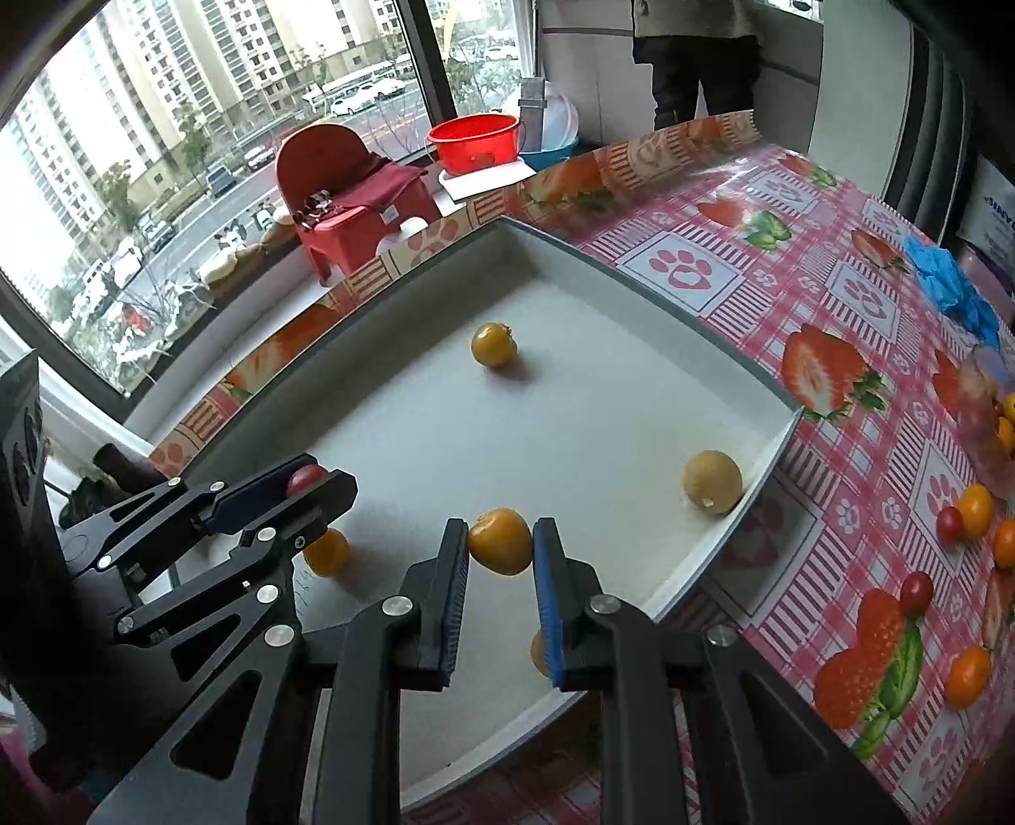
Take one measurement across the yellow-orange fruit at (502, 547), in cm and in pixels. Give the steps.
Physical span ≈ 2.1 cm
Endpoints: (485, 512), (516, 574)
Span in pixels = √((516 − 485)² + (574 − 512)²) = 69 px
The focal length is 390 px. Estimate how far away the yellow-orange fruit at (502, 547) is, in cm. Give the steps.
Distance = focal length × physical span / span in pixels = 390 × 2.1 / 69 = 11.9 cm
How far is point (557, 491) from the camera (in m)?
0.174
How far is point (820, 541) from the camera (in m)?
0.138
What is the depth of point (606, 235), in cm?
26.1
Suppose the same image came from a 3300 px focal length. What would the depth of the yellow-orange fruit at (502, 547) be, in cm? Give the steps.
Distance = focal length × physical span / span in pixels = 3300 × 2.1 / 69 = 100.4 cm
